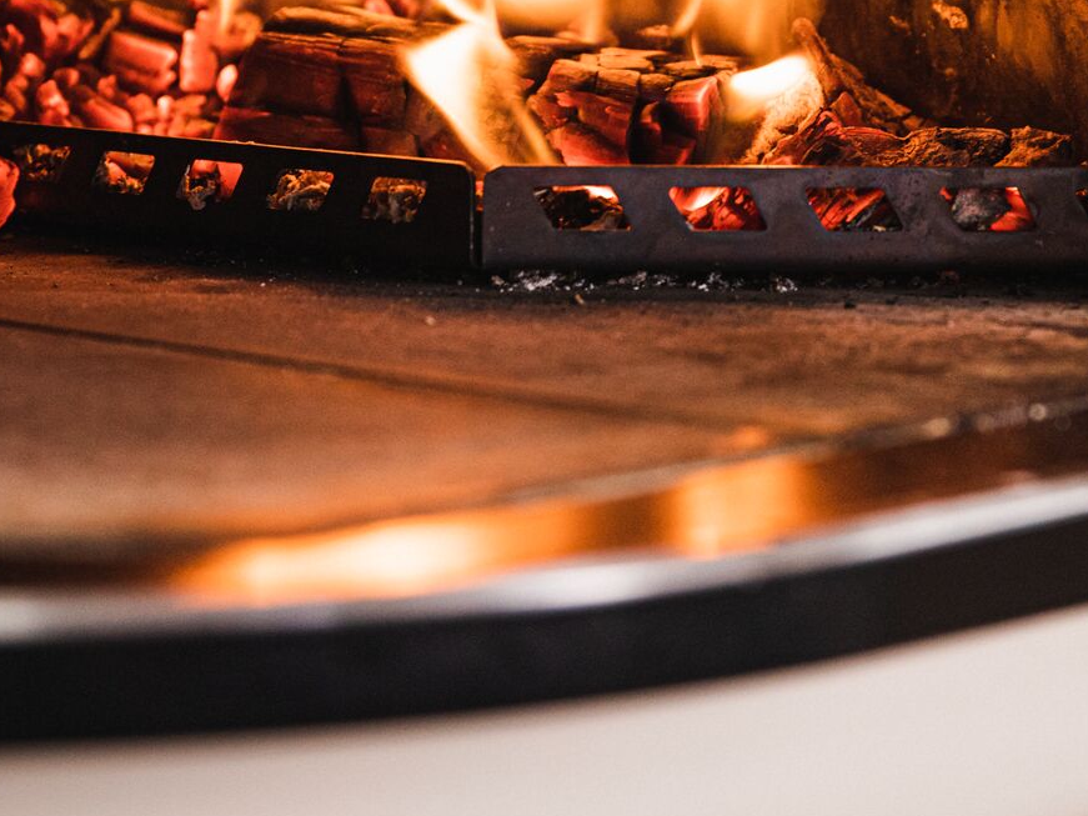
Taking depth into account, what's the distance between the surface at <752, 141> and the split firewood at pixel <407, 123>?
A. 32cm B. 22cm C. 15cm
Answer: C. 15cm
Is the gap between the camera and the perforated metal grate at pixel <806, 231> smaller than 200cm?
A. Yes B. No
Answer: A. Yes
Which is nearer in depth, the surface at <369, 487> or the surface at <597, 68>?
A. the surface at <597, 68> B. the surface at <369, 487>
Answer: B. the surface at <369, 487>
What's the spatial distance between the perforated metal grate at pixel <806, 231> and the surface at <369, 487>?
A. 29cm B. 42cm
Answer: A. 29cm
